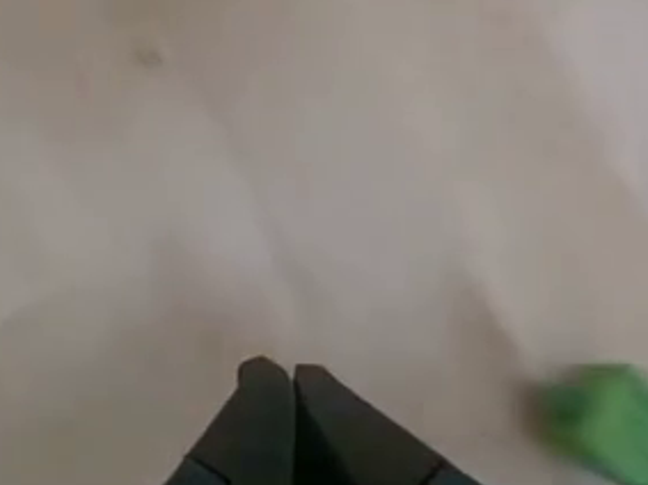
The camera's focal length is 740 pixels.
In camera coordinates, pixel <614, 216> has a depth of 21 cm.
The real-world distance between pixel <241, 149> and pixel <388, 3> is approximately 6 cm.
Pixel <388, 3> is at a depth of 21 cm.
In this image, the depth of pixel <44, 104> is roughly 20 cm.
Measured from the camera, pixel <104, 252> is 19 cm away.
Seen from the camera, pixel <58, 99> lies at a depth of 20 cm.
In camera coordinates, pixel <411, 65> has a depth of 21 cm.
